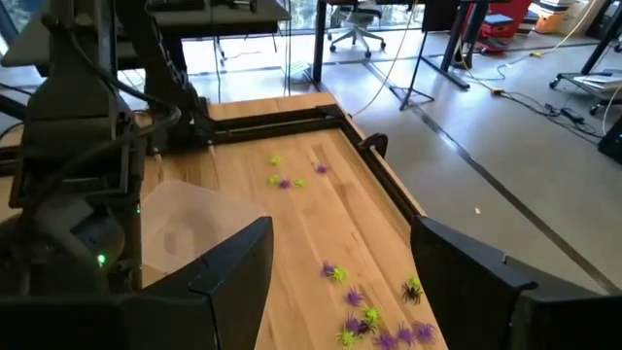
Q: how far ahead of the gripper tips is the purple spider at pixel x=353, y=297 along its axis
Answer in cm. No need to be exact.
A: 27
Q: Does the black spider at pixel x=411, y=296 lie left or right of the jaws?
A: right
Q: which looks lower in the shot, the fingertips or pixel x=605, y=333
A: pixel x=605, y=333
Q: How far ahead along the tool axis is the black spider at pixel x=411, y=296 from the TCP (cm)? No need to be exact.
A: 27
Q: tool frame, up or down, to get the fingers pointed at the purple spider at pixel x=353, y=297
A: down
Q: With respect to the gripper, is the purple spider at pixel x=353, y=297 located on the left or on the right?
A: right
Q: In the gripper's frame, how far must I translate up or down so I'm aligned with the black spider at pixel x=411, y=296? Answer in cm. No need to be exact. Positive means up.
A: -27
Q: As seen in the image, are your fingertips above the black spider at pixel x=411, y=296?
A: yes
